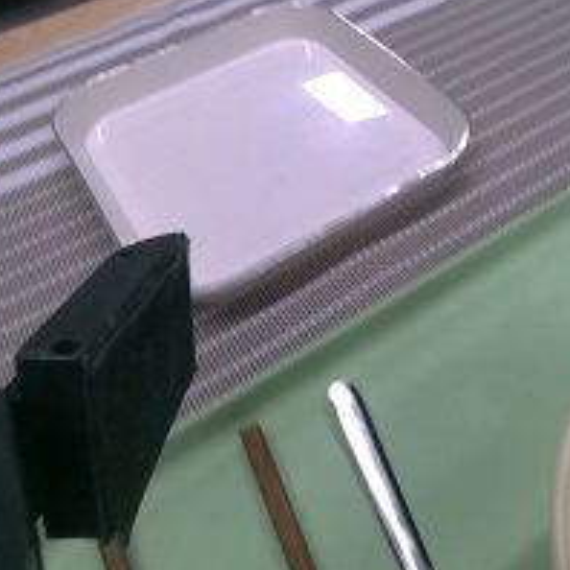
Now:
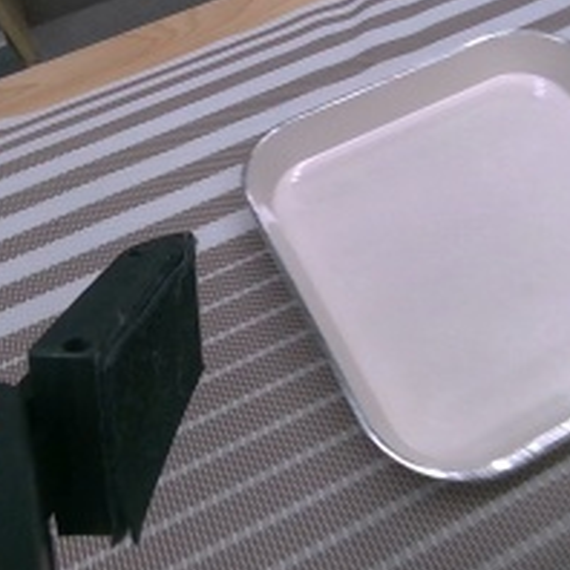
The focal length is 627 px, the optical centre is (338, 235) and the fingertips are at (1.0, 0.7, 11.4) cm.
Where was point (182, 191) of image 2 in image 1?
[11, 144]
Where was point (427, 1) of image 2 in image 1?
out of view
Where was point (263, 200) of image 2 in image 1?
[77, 143]
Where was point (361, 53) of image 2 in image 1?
[168, 35]
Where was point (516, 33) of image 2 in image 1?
[290, 6]
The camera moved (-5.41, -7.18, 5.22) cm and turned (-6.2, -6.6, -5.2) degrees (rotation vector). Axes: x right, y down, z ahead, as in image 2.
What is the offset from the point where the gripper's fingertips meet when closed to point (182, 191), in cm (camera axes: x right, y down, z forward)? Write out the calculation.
Same point in image 1: (11, 144)
Lens distortion: small
Corrected for the turn = (11, 144) rotated by (6.2, 6.6, 5.2) degrees = (104, 54)
Shift in y = 54 - 191 = -137 px
Pixels from centre = 54 - 235 = -181 px
Depth = (focal length · move down - pixels from centre · move ahead) / shift = (627 · (-7.18) - (-181) · 5.22) / (-137) = (-4501.86 - (-944.82)) / (-137) = -3557.04 / (-137) = 26.0 cm
Right of the camera = (x - centre x) · depth / focal length = (182 - 338) · 26.0 / 627 = -6.5 cm
Down from the camera = (y - centre y) · depth / focal length = (191 - 235) · 26.0 / 627 = -1.8 cm
From the fingertips = (right, down, depth) - fingertips = (-6.5, -1.8, 26.0) - (1.0, 0.7, 11.4) = (-7.5, -2.5, 14.6) cm
Between the fingers? no
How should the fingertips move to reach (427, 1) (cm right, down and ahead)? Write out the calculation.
Same point in image 1: out of view, so can't triangulate
Estimated depth ≈ 31.5 cm
Right of the camera = (x - centre x) · depth / focal length = (427 - 338) · 31.5 / 627 = 4.5 cm
Down from the camera = (y - centre y) · depth / focal length = (1 - 235) · 31.5 / 627 = -11.8 cm
From the fingertips = (right, down, depth) - fingertips = (4.5, -11.8, 31.5) - (1.0, 0.7, 11.4) = (3.5, -12.5, 20.1) cm
Between the fingers? no
